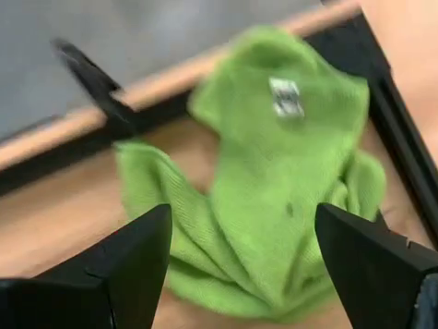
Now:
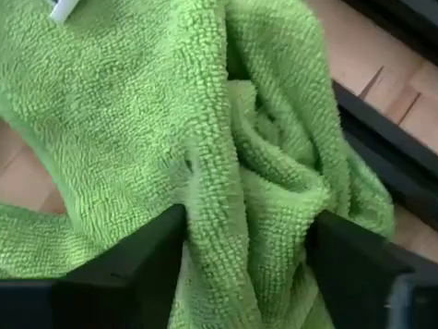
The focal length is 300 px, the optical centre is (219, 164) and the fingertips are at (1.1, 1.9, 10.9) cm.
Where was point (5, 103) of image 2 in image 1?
[228, 130]
